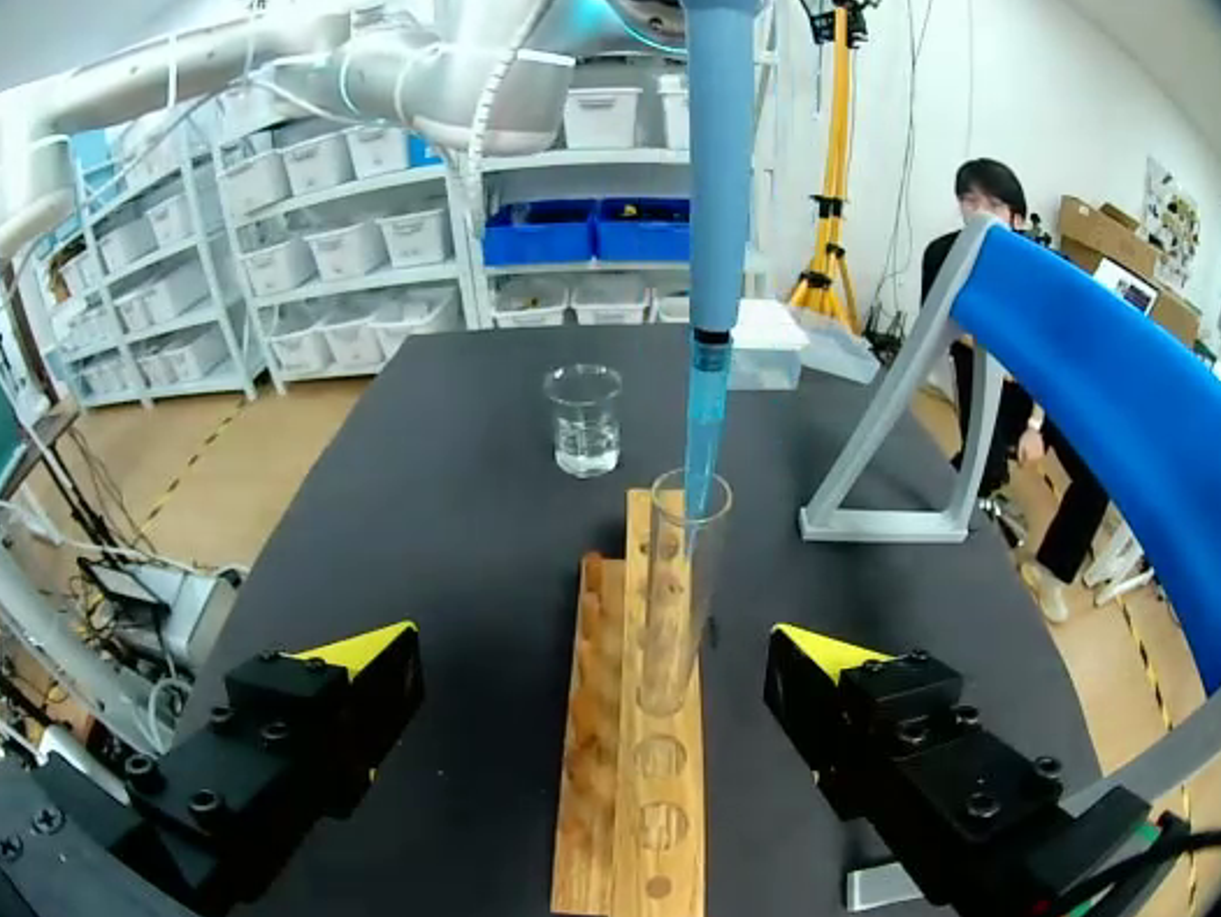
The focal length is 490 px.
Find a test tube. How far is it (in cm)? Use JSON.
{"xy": [688, 542], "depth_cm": 12.5}
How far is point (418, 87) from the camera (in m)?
0.273
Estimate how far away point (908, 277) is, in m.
2.101
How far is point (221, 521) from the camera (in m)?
1.465
